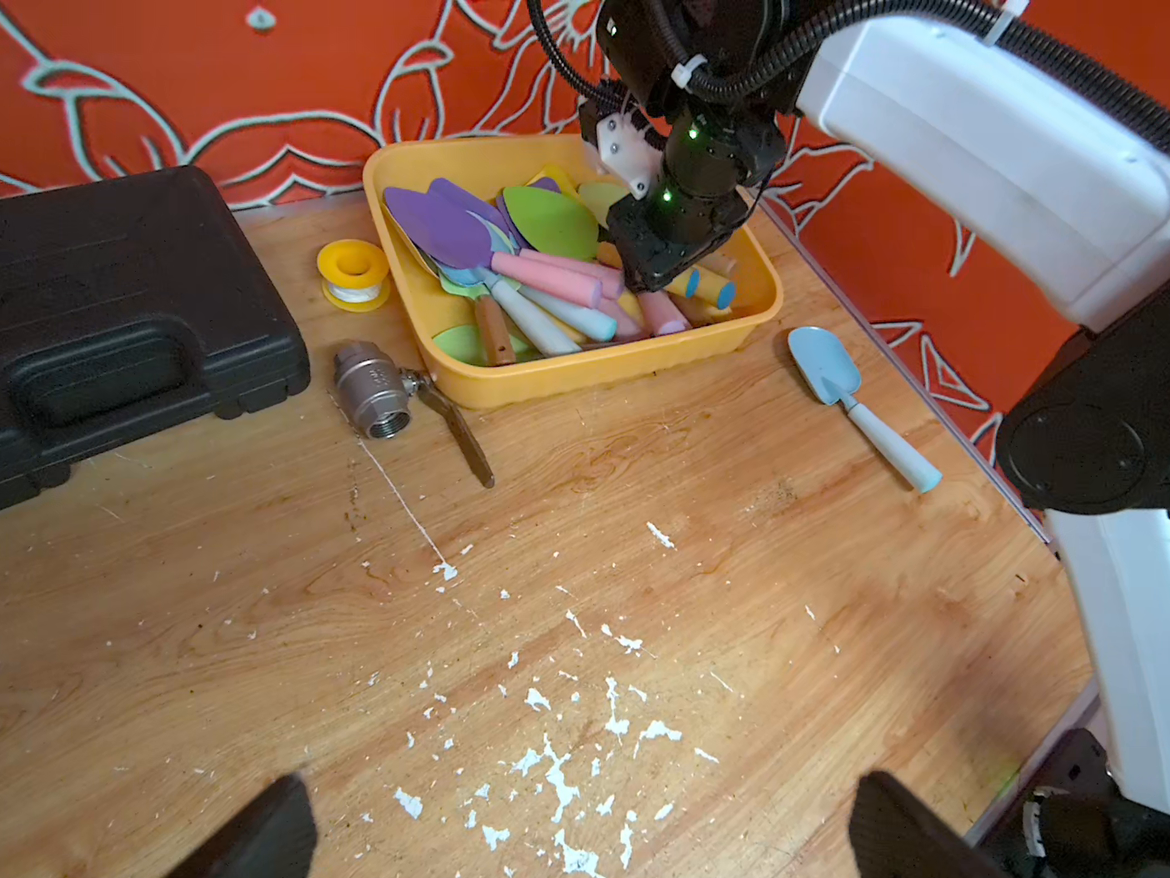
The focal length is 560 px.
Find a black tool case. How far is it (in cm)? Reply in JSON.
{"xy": [32, 328], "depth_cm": 34.9}
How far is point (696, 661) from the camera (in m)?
0.427
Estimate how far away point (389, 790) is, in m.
0.343
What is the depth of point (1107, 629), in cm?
31.1
